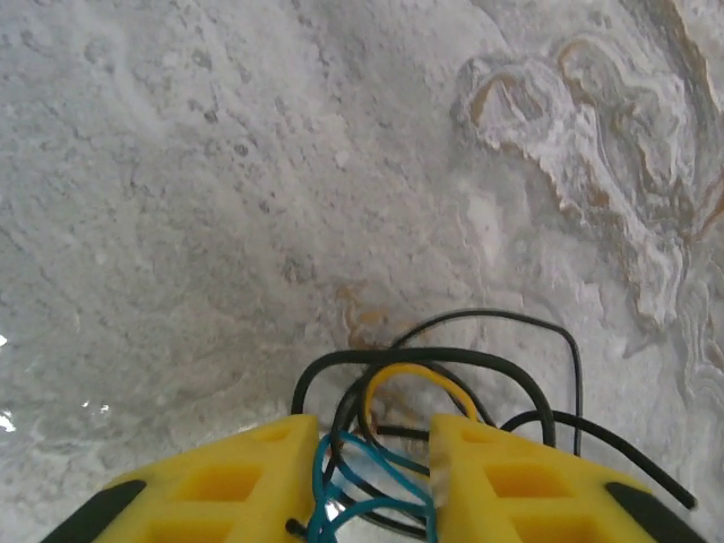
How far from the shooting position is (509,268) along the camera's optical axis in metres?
0.115

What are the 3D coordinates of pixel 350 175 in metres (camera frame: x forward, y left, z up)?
(0.097, 0.004, 0.021)

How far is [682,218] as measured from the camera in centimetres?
13.2

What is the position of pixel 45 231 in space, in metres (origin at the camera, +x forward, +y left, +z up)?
(0.080, 0.059, 0.007)

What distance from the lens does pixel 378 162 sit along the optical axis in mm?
98

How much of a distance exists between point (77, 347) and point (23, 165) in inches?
1.38

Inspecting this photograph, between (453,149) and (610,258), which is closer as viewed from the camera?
(453,149)

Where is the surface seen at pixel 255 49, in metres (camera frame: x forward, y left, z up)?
(0.086, 0.022, 0.043)

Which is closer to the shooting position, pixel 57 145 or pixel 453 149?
pixel 57 145

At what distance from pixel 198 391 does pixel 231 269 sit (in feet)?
0.091

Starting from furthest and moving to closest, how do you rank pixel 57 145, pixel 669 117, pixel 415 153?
pixel 669 117
pixel 415 153
pixel 57 145

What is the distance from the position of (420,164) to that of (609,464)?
0.388 ft

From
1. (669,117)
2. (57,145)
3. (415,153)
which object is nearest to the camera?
(57,145)

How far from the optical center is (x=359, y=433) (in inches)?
4.21

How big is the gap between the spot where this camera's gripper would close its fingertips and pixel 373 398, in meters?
0.017

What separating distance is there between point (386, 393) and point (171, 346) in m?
0.051

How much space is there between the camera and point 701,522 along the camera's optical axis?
168 millimetres

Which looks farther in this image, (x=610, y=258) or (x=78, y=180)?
(x=610, y=258)

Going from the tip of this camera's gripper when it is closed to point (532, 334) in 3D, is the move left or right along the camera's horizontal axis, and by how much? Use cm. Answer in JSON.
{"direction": "right", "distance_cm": 4.4}

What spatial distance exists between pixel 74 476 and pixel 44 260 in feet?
0.149

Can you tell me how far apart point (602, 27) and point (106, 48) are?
11.2 centimetres

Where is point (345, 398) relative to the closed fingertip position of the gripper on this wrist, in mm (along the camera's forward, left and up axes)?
(13, 7, 5)

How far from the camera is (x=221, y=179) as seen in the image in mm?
88

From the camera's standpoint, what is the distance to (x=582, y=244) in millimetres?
122

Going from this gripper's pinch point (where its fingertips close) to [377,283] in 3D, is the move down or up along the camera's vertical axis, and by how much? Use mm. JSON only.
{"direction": "up", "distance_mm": 32}

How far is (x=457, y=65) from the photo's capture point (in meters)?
0.100

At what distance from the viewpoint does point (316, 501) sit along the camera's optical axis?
3.61 inches
